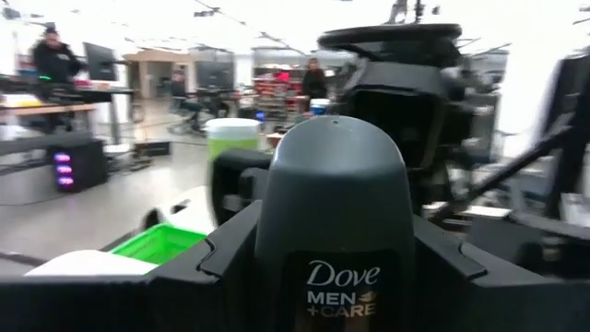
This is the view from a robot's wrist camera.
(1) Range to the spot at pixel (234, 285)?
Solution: 72 millimetres
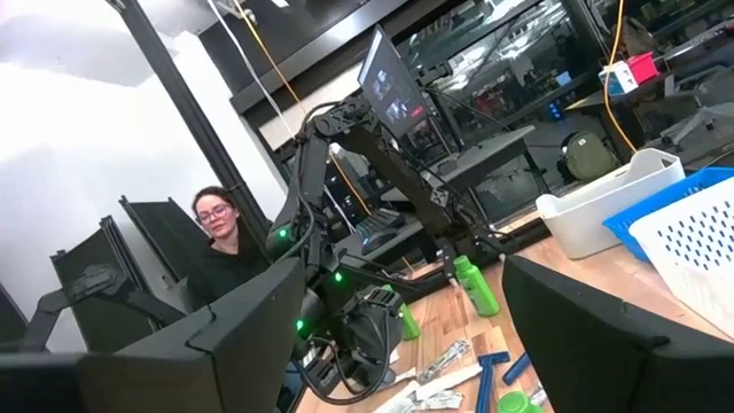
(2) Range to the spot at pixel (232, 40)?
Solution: 3518 millimetres
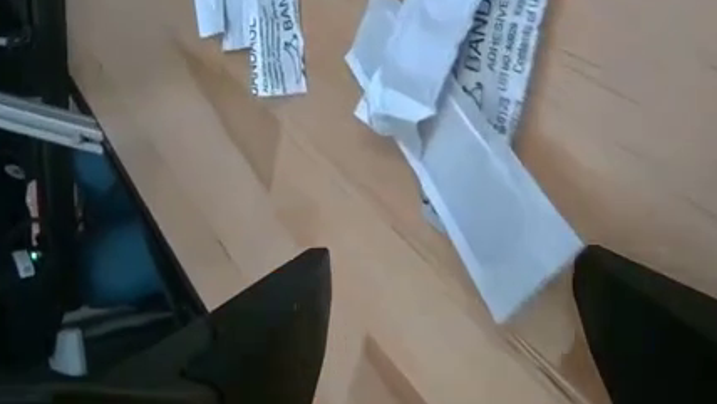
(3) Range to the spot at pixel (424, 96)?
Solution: 128 millimetres
